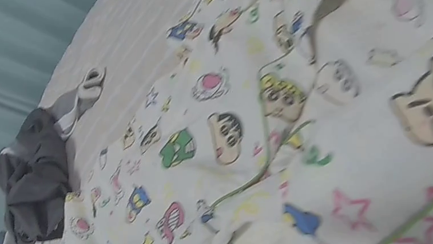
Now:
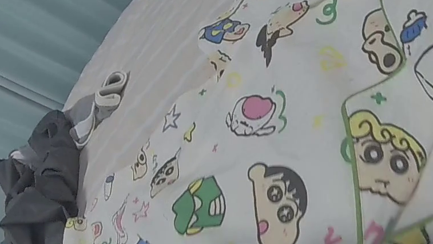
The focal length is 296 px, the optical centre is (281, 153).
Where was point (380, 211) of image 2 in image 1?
[277, 125]
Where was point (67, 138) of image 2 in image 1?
[53, 131]
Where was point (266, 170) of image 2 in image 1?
[219, 117]
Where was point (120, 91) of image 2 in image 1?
[100, 84]
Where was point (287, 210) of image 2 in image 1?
[232, 138]
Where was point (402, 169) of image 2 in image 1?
[290, 102]
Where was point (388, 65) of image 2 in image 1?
[288, 46]
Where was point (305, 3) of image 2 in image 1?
[238, 9]
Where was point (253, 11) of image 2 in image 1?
[205, 15]
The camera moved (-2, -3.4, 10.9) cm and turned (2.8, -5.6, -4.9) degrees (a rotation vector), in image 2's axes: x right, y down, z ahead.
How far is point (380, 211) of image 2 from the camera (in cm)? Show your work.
Match in image 1: (277, 125)
Lens distortion: small
Without the rotation = (277, 125) rotated by (-2.8, 5.6, 4.9) degrees = (308, 140)
Disparity in x = 308 − 380 = -72 px
Pixels from centre = 308 − 281 = 27 px
Depth = (focal length × move right − pixels from centre × move ahead) ÷ disparity = (296 × (-2) − 27 × 10.9) ÷ (-72) = (-592 − 294.3) ÷ (-72) = -886.3 ÷ (-72) = 12.3 cm
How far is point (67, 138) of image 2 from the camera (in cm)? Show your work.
Match in image 1: (53, 131)
Lens distortion: too large to triangulate
Depth ≈ 59.5 cm
